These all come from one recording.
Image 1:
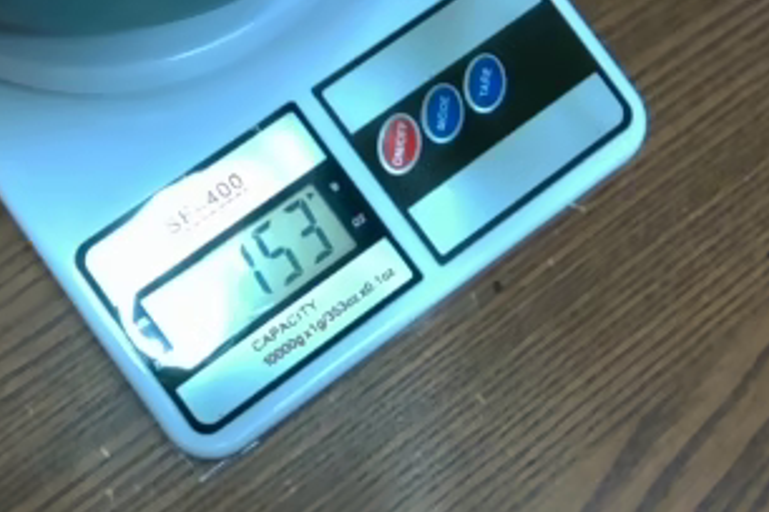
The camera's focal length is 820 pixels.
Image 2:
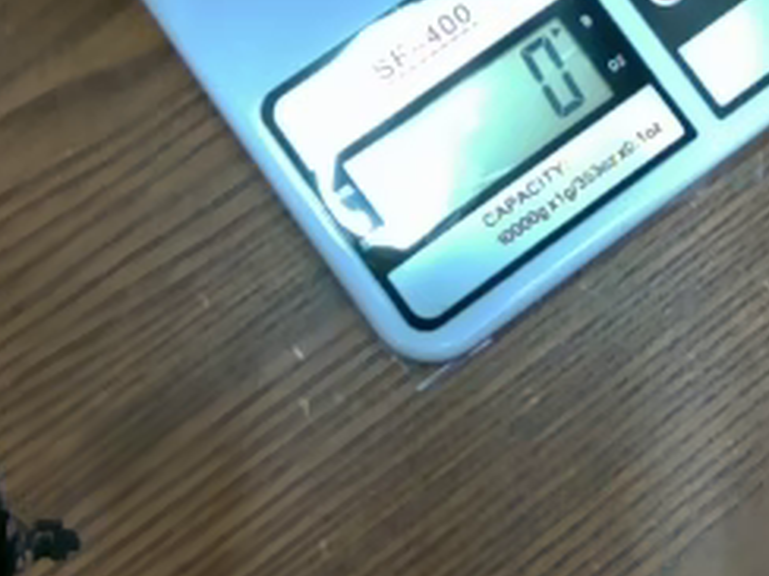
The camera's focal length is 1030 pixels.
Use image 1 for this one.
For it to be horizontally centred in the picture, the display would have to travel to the right.
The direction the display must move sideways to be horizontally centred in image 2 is left.
